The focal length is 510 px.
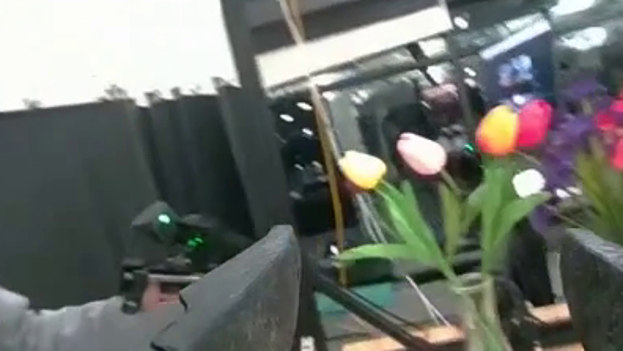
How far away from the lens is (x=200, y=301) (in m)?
0.077

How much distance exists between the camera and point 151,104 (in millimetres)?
2982

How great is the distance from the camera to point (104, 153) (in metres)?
2.708

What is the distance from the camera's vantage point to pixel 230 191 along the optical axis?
3216 mm

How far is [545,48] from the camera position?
4.381 feet

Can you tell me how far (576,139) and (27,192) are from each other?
2.468 meters

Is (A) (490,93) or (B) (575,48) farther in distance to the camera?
(B) (575,48)

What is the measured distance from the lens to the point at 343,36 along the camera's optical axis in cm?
388.3

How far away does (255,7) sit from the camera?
12.813ft

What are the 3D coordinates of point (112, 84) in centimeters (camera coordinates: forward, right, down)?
(294.0, -106.0, -49.9)

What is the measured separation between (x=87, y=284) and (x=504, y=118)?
2468mm

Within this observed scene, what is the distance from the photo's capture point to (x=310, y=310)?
991mm

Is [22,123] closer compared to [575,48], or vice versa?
[22,123]

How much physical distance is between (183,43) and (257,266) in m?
3.434

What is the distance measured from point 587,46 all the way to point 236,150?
2.629 meters

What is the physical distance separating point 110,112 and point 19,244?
760 mm

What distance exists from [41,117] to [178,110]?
703 millimetres

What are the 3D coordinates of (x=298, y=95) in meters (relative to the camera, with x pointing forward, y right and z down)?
(4.018, -0.087, -0.627)

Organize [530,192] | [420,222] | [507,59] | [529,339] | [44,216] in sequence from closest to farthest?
[530,192] < [420,222] < [529,339] < [507,59] < [44,216]

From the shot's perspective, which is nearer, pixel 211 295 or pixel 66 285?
pixel 211 295

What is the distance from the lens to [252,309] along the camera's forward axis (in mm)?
80

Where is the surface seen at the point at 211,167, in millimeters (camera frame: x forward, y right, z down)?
(3151, -574, -50)

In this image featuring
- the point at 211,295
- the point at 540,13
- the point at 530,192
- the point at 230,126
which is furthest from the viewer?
the point at 540,13
